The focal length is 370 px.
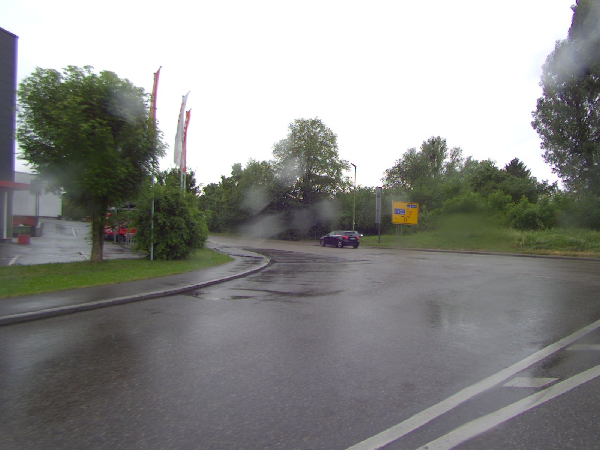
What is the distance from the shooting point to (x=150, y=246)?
14297mm

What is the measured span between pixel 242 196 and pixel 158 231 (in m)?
42.9

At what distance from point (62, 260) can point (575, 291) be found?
14744mm

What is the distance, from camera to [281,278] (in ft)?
34.1

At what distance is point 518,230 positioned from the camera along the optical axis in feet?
86.1

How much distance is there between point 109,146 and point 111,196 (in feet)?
5.03

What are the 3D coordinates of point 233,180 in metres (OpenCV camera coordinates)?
(-10.66, -6.79, 59.47)

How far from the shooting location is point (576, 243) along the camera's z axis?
21.8m

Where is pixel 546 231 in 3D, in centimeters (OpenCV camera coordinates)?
(1636, 43, 2415)

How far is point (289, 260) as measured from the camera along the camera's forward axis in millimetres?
48204

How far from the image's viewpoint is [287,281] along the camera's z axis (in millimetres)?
9596

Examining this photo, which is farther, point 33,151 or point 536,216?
point 536,216

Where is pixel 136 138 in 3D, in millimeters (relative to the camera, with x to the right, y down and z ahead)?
(-5227, -2653, 11942)

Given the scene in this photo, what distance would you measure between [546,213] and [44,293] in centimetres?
3163

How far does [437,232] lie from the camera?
33.4 m

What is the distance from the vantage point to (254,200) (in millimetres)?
50429

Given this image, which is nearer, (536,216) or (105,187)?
(105,187)

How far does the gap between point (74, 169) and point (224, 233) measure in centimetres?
4987

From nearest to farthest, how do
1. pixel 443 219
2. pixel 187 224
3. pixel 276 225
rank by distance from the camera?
pixel 187 224, pixel 443 219, pixel 276 225

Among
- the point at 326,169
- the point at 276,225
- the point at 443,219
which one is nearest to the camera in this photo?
the point at 443,219

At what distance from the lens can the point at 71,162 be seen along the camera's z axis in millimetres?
11080

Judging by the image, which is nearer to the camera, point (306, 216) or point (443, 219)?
point (443, 219)

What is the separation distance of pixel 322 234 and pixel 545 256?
103 ft
